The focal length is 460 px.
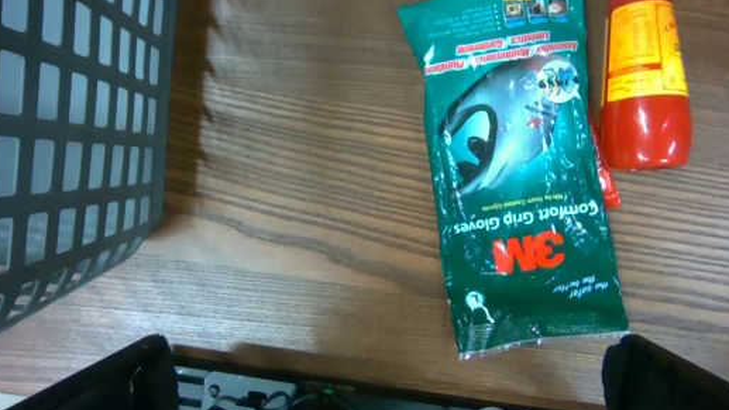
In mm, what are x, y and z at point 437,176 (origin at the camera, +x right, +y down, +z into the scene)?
(59, -22, 362)

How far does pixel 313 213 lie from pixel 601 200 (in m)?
0.232

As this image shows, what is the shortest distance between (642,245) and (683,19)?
0.624 feet

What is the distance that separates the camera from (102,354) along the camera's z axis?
1.364 ft

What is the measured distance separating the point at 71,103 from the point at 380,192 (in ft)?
0.718

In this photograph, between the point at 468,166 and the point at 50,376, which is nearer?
the point at 468,166

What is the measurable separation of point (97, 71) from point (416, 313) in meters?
0.285

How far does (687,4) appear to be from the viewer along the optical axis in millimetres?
350

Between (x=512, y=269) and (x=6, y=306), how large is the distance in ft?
1.048

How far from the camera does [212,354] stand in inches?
16.03

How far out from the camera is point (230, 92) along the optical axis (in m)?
0.388

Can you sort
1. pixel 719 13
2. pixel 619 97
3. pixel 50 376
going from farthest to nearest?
1. pixel 50 376
2. pixel 719 13
3. pixel 619 97

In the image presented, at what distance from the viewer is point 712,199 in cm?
36.0

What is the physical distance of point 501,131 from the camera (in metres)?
0.346

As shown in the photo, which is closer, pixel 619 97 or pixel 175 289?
pixel 619 97

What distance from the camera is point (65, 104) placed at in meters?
0.246

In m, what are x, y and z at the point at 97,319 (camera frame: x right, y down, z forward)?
(-0.230, 0.099, 0.413)

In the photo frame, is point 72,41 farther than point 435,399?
No

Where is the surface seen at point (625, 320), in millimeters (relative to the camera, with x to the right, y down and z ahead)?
(208, 92, 350)

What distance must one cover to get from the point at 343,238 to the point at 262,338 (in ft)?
0.366

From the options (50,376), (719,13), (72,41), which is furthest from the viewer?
(50,376)

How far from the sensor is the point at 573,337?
37.8 centimetres

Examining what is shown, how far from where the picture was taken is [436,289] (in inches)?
15.20
